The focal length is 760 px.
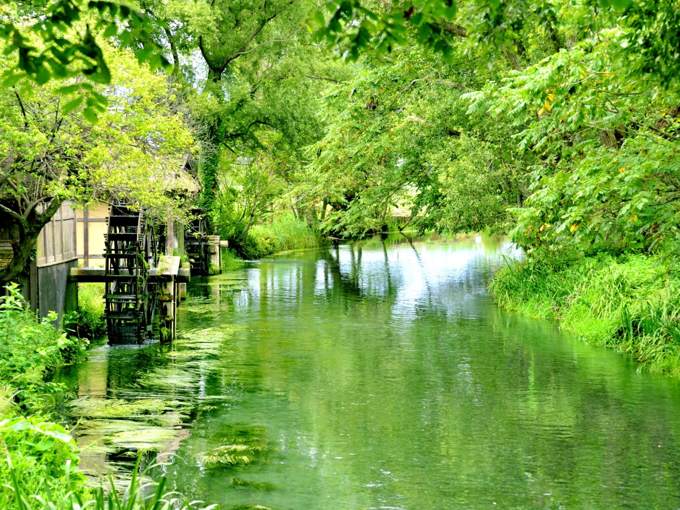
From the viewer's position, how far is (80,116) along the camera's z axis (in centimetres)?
1152

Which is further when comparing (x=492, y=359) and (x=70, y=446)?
(x=492, y=359)

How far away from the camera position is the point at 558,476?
8.08 metres

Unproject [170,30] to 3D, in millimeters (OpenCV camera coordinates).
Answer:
(-6367, -8430, 28353)

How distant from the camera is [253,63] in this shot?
2994 cm

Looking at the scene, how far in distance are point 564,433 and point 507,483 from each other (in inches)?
82.6

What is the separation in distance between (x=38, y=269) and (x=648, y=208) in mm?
10527

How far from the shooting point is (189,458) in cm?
873

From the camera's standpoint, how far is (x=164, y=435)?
31.4ft

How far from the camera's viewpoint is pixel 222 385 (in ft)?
40.7

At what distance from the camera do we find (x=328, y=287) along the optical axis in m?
25.7

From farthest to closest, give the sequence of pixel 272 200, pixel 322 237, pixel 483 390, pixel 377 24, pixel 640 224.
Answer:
pixel 322 237 > pixel 272 200 > pixel 483 390 > pixel 640 224 > pixel 377 24

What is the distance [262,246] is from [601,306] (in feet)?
77.5

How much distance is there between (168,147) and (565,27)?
277 inches

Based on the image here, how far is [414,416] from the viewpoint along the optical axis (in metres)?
10.5

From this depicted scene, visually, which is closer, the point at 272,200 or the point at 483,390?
the point at 483,390

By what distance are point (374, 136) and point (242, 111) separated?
10793 mm

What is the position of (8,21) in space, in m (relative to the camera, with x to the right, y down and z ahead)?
(-4.54, -3.20, 10.31)

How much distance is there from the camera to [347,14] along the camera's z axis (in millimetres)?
4271

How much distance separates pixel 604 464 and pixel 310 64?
81.7 ft

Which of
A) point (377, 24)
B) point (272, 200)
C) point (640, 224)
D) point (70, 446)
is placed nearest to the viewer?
point (377, 24)

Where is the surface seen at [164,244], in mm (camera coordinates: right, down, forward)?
(-5292, -306, 22757)
